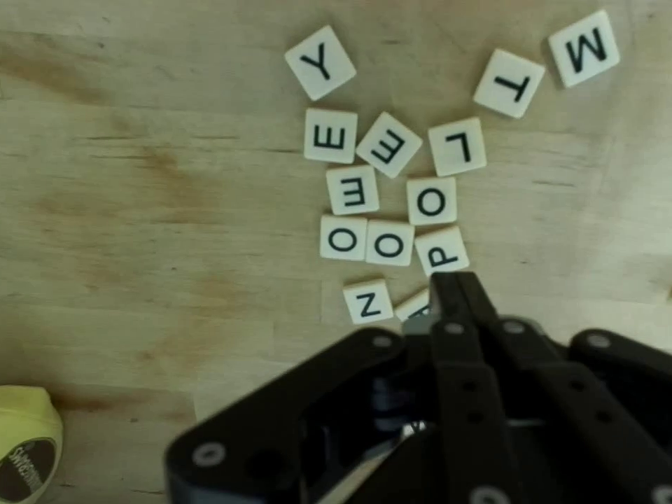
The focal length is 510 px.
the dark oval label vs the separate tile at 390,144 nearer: the separate tile
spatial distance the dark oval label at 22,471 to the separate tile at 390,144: 226 millimetres
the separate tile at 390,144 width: 18 millimetres
